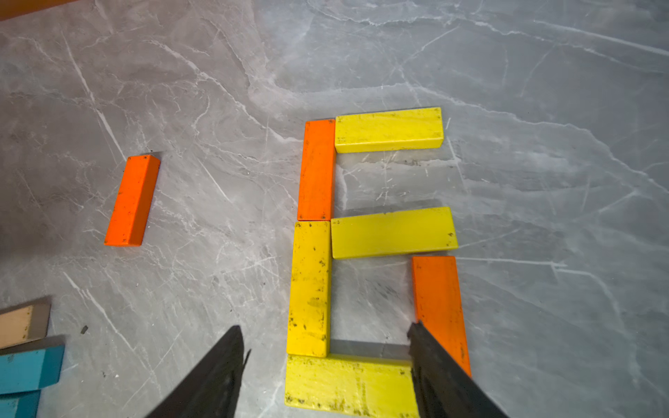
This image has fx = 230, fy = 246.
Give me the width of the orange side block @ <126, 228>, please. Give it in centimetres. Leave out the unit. 3.3
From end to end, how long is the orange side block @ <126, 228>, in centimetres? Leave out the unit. 8.9
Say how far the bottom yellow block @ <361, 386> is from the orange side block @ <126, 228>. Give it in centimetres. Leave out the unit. 24.6
